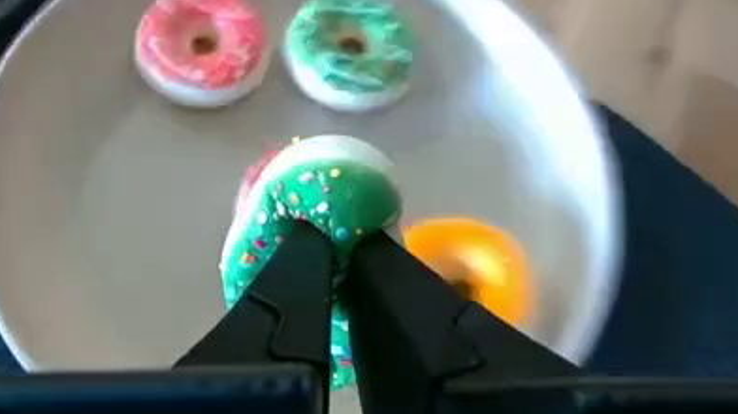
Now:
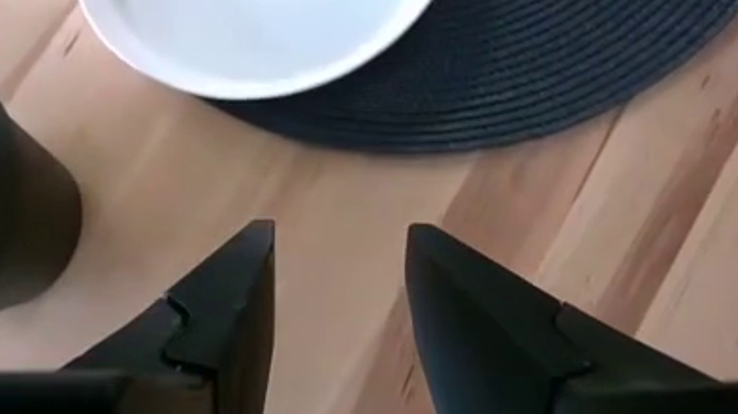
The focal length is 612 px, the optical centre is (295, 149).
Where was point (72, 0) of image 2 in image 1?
out of view
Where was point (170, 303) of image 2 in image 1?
on the gripper
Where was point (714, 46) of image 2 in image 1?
out of view
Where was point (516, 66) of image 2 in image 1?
out of view
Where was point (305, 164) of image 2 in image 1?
out of view
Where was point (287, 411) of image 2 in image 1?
out of view
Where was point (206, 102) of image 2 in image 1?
out of view
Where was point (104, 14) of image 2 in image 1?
out of view
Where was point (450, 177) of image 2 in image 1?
out of view
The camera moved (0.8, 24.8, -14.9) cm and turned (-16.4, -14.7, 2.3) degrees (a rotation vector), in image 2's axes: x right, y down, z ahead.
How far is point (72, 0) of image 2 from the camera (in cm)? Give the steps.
In image 1: out of view, so can't triangulate
Estimated depth ≈ 33.1 cm
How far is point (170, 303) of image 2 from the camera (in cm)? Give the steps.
In image 1: it moves with the camera, so can't triangulate
Estimated depth ≈ 7.4 cm
